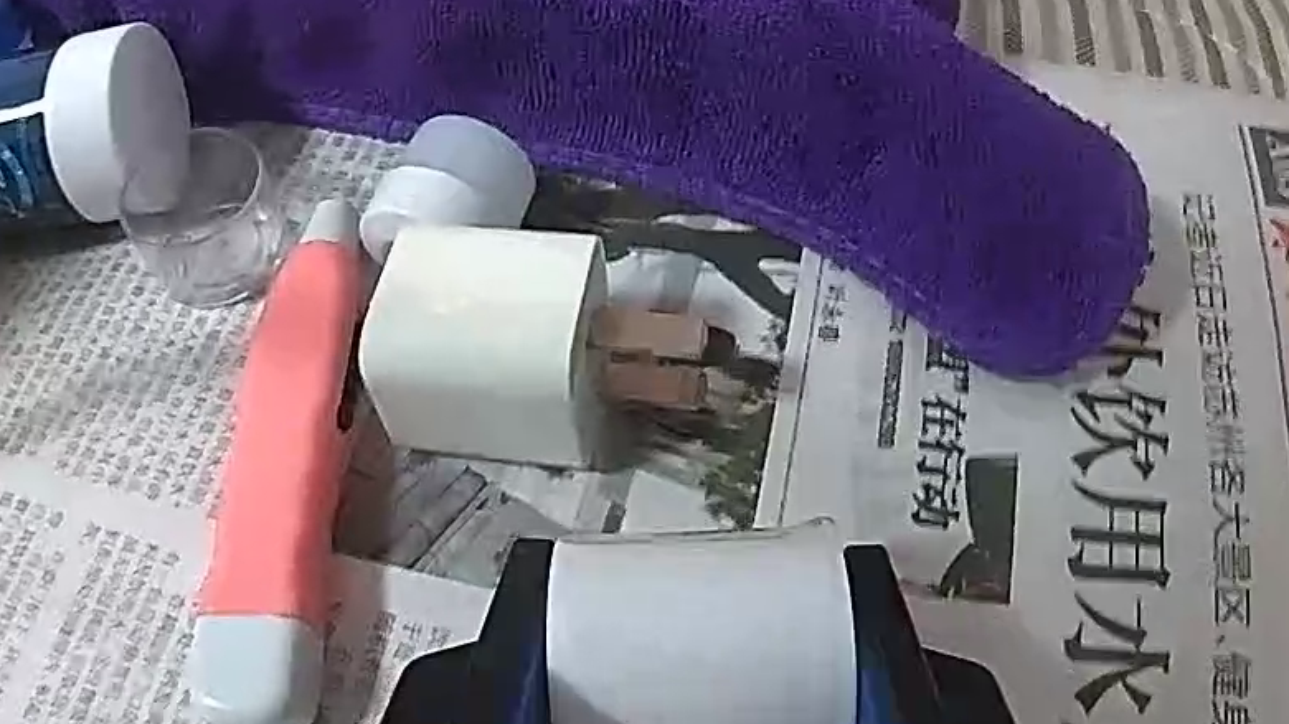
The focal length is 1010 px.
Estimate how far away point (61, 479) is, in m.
0.14
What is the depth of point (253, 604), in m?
0.12
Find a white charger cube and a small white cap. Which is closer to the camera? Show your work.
White charger cube: at (482, 348), depth ≈ 12.5 cm
Small white cap: at (449, 175), depth ≈ 14.7 cm
Compare the depths: 12.5 < 14.7
Answer: white charger cube
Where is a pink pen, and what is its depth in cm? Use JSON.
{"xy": [284, 464], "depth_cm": 13.0}
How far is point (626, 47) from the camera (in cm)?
15.3
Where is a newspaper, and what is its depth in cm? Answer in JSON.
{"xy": [1093, 563], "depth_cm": 12.9}
